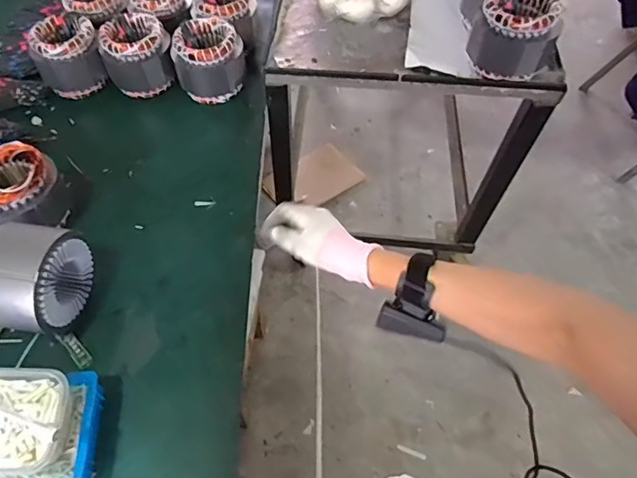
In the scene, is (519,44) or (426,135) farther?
(426,135)

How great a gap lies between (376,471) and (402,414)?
0.180m

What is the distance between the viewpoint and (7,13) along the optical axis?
3.485 ft

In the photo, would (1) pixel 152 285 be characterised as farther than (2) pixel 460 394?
No

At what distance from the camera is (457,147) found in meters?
1.633

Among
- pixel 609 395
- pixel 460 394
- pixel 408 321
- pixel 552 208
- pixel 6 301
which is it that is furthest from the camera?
pixel 552 208

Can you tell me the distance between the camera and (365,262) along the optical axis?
50.8 cm

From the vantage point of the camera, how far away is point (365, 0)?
1.004 metres

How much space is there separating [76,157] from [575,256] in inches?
63.74

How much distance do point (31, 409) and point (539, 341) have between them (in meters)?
0.571

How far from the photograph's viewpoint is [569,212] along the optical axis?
172.8 centimetres

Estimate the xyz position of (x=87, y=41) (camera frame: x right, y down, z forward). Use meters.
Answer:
(-0.478, -0.409, 0.898)

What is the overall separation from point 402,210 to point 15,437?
4.510 ft

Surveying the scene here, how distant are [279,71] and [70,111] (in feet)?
1.581

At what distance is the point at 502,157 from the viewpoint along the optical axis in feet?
3.712

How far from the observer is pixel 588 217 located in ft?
5.659

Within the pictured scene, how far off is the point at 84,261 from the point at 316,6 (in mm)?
749

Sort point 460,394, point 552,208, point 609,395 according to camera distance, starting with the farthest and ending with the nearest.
point 552,208 > point 460,394 > point 609,395

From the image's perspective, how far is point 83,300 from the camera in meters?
0.716

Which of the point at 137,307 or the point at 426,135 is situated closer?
the point at 137,307

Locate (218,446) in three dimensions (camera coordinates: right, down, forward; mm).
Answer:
(-143, 290, 656)

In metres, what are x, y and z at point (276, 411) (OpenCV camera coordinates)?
(-0.126, 0.487, 1.344)

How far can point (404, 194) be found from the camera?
1.755 meters
